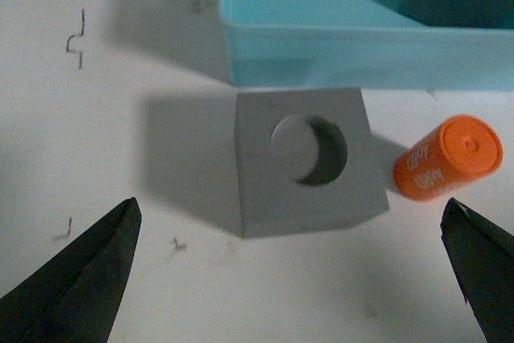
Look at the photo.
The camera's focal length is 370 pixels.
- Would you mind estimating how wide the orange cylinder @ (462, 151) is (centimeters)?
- About 4.4 centimeters
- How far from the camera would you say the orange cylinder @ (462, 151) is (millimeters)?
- About 252 millimeters
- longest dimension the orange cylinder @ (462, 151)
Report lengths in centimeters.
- About 8.6 centimeters
